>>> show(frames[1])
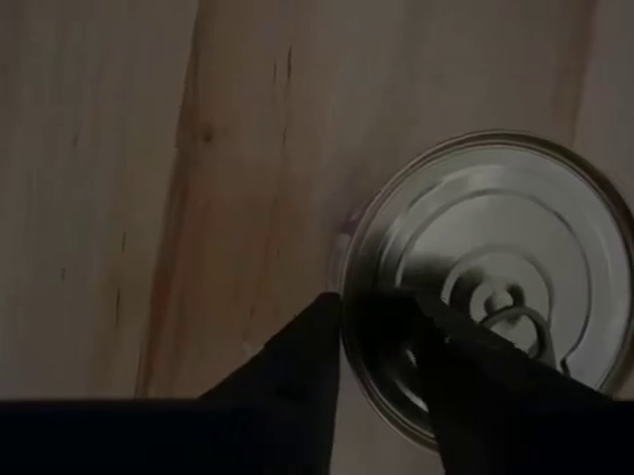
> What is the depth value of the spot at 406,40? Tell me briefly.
Close to 0.144 m.
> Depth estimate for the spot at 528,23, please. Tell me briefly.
About 0.148 m.
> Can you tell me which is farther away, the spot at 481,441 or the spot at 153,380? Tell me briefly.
It's the spot at 153,380.
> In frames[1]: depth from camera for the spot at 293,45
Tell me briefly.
I'd say 0.139 m.
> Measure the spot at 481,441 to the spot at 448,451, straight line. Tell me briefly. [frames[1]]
Straight line: 0.016 m.
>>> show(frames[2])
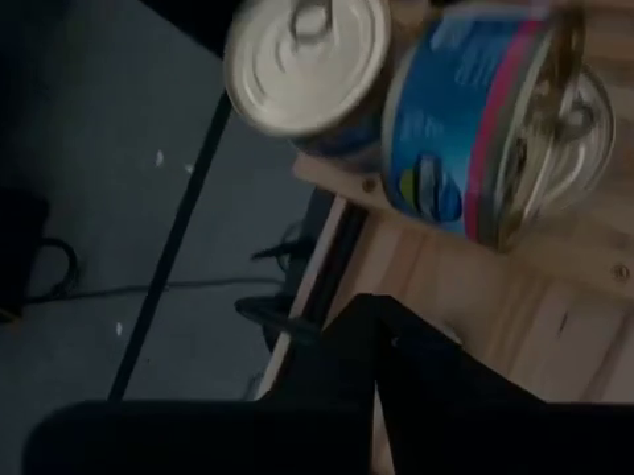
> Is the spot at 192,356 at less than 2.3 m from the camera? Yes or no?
yes
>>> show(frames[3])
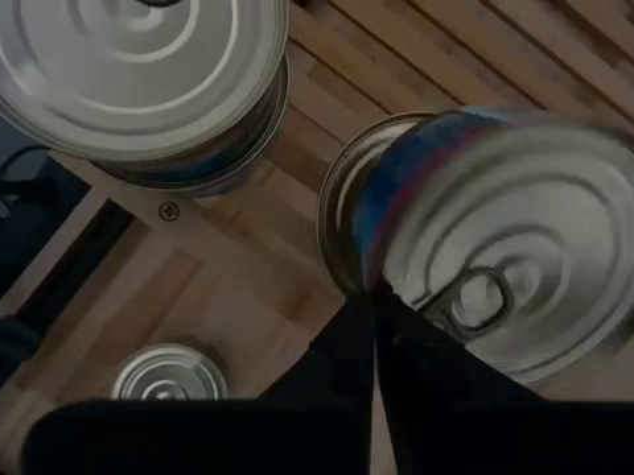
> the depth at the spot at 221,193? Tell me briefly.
0.197 m.
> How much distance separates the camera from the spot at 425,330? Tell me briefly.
It's about 0.081 m away.
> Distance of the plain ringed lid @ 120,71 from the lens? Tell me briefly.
0.119 m, roughly.
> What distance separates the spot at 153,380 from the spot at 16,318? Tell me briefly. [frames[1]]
About 0.044 m apart.
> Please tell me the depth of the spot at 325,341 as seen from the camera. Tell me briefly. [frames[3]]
Close to 0.077 m.
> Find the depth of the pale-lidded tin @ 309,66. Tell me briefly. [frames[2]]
0.197 m from the camera.
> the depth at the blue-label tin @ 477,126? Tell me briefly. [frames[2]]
0.124 m, roughly.
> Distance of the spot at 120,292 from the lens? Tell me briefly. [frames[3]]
The depth is 0.349 m.
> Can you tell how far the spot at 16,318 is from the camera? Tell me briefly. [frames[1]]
0.133 m from the camera.
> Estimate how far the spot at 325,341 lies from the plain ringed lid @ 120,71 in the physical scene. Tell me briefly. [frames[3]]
Straight line: 0.094 m.
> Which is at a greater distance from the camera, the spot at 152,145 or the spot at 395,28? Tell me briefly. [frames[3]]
Probably the spot at 395,28.
